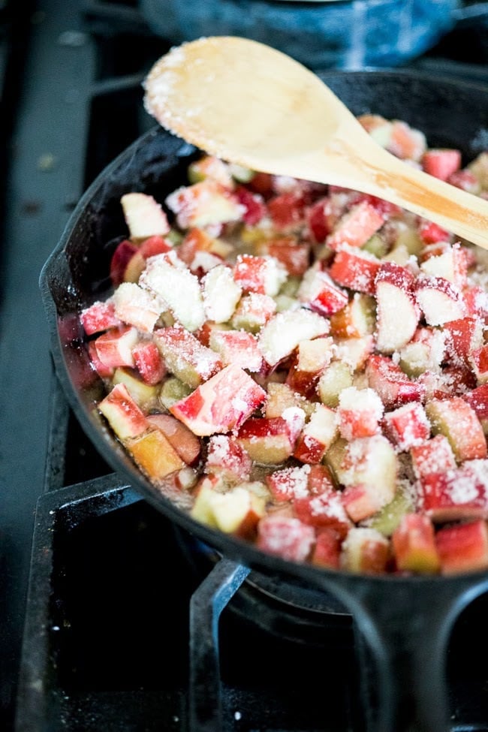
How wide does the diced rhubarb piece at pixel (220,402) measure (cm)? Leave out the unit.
1.9
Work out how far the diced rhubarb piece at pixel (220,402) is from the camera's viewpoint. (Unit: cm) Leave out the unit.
33.9
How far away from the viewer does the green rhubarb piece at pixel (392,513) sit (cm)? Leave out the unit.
31.5
